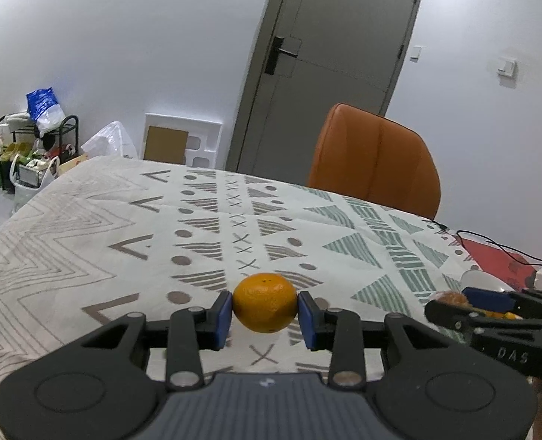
Would you say the cluttered rack @ column 37, row 146 or the patterned tablecloth @ column 119, row 228 is farther from the camera? Answer: The cluttered rack.
Give me the range from the camera to the spot at pixel column 69, row 41. A rough figure will do. Answer: 1064 millimetres.
Which is at less depth: the spot at pixel column 154, row 190 or the orange mandarin @ column 265, row 302? Answer: The orange mandarin @ column 265, row 302.
How much distance separates the camera from the spot at pixel column 353, row 363? A rough figure will do. Answer: 65 millimetres.
Estimate the real-world distance between the orange mandarin @ column 265, row 302 and the patterned tablecloth @ column 119, row 228. A rough figure will do. Answer: 197 millimetres.
Distance of the spot at pixel column 153, row 368 from the lens? A rough figure will do. Answer: 150 millimetres.
the depth at the spot at pixel column 494, row 181? A rough figure will do. Answer: 795 millimetres.
What is the distance between the spot at pixel column 377, row 295 and the cluttered rack @ column 37, row 146, measured point to point? A rough figure will do. Answer: 1850 millimetres.
